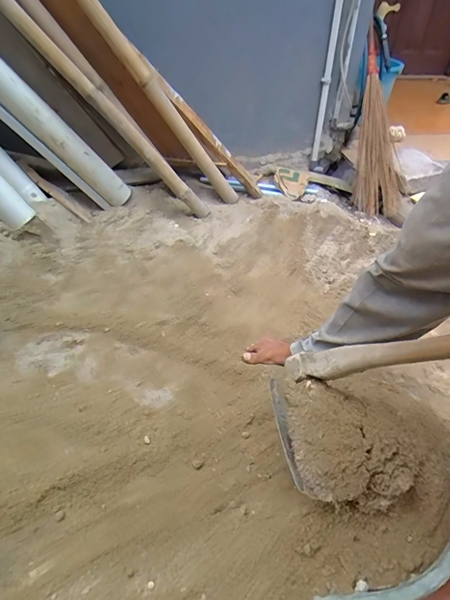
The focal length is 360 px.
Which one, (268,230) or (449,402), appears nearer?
(449,402)

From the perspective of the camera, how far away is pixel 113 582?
64.4 centimetres

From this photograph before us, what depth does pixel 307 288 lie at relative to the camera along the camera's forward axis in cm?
125.5

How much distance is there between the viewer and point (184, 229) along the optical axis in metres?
1.433

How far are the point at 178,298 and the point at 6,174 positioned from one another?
72.9 centimetres

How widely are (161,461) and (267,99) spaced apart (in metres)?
1.479

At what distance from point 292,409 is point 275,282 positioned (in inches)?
26.18

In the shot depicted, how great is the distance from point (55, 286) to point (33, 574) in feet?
2.540

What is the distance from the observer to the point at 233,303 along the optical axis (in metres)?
1.171

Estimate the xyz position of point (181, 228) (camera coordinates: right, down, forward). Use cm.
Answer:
(-17.1, -28.0, 143.4)

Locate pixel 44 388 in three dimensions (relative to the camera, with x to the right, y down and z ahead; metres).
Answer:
(-0.445, 0.218, 0.898)

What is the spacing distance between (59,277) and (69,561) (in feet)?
2.662

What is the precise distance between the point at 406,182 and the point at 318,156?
411 millimetres

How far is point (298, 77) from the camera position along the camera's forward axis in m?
1.508

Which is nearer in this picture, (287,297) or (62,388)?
(62,388)

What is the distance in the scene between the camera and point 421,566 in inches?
24.30

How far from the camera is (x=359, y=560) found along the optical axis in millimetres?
636

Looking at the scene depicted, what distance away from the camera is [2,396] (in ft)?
2.885

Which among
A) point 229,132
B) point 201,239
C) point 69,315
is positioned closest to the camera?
point 69,315

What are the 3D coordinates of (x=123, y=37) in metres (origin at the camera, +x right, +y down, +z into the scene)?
(-0.358, -0.930, 1.294)

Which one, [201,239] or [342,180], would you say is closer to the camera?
[201,239]

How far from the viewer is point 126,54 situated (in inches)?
50.33

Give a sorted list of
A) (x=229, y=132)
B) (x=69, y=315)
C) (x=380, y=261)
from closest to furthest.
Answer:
(x=380, y=261), (x=69, y=315), (x=229, y=132)
